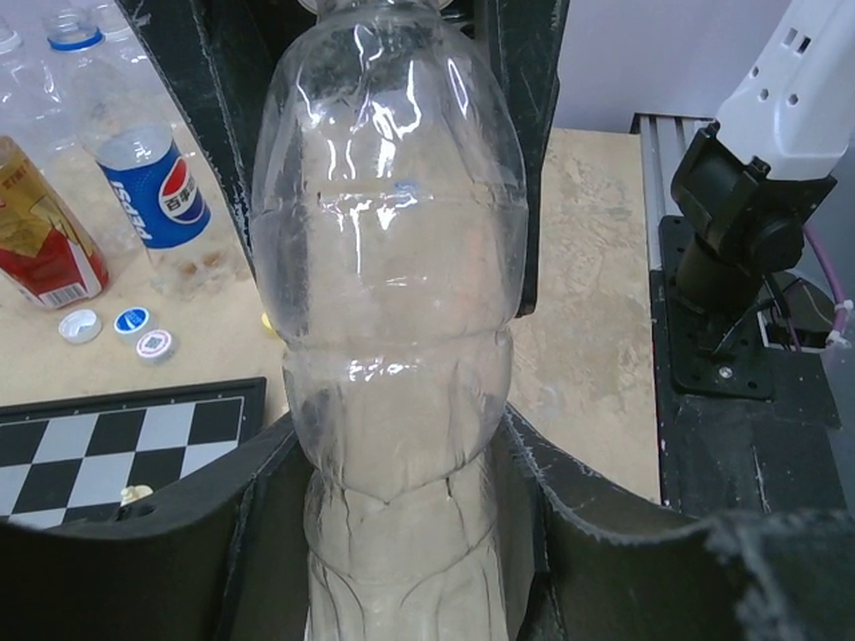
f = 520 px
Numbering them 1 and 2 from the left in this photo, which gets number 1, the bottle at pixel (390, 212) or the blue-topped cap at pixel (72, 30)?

The blue-topped cap.

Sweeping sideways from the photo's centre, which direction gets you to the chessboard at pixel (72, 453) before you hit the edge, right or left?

Left.

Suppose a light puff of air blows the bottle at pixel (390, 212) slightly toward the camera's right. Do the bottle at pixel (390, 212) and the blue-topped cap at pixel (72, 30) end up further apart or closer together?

Further apart.

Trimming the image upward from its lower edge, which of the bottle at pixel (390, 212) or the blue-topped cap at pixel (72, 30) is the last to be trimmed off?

The blue-topped cap.

